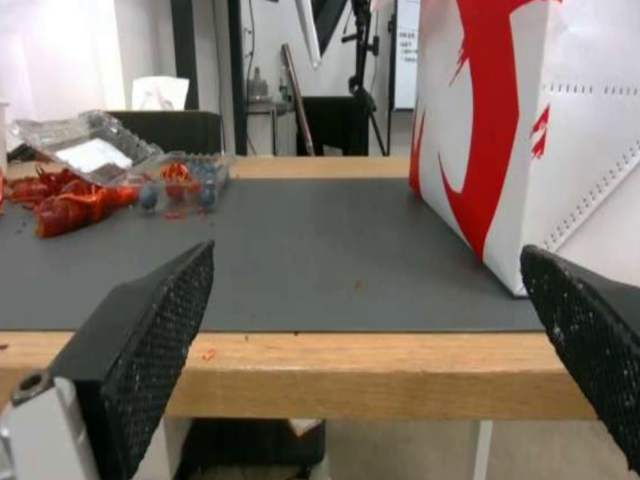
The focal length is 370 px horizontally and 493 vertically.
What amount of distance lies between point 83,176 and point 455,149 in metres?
0.37

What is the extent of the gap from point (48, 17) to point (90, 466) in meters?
0.94

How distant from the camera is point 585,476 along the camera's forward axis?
44.30 inches

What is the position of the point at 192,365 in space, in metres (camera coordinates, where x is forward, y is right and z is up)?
(0.193, -0.066, -0.049)

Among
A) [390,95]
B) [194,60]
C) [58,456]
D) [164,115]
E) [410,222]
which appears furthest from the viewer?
[390,95]

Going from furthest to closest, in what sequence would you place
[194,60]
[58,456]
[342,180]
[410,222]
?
[194,60]
[342,180]
[410,222]
[58,456]

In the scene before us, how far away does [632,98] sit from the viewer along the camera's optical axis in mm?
205

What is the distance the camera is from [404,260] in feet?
0.97

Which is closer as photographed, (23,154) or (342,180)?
(342,180)

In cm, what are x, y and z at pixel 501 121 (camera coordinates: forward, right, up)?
(23.9, 12.1, 5.9)

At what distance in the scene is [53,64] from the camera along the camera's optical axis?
0.78 m

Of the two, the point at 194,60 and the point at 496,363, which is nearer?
the point at 496,363

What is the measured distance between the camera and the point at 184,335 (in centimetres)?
10.2

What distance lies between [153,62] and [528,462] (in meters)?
1.42

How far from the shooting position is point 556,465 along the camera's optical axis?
1.16m

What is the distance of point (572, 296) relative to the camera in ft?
0.30

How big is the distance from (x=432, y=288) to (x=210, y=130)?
61.1cm

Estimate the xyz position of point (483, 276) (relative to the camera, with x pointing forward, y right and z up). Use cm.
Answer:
(26.1, 11.8, -2.0)

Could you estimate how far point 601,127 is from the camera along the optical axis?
207 mm

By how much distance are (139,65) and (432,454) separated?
1183 mm

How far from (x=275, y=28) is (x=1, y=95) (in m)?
2.01

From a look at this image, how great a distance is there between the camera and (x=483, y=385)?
0.18 metres

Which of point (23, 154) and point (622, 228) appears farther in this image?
point (23, 154)
